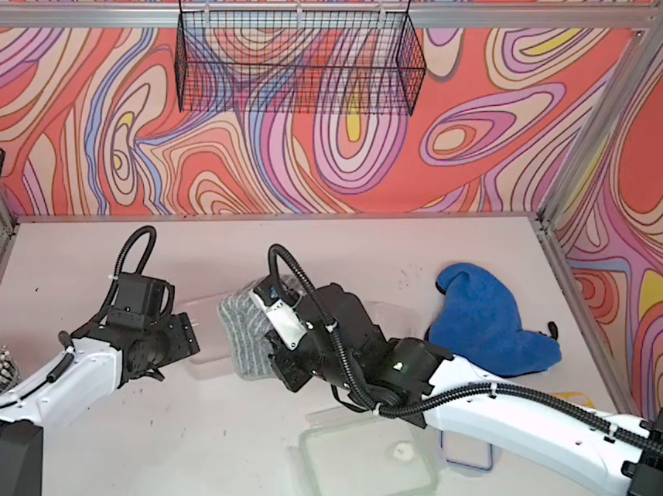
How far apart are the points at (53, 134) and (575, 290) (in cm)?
109.1
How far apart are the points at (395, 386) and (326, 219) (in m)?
0.723
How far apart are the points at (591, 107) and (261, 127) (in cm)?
61.8
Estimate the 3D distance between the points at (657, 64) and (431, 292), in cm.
52.8
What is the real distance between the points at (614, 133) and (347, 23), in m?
0.560
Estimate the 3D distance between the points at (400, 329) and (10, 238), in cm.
84.0
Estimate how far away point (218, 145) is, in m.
1.133
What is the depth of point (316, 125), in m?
1.098
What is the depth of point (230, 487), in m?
0.877
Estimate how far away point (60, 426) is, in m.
0.537
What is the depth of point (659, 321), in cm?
93.7
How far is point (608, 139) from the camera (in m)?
1.070
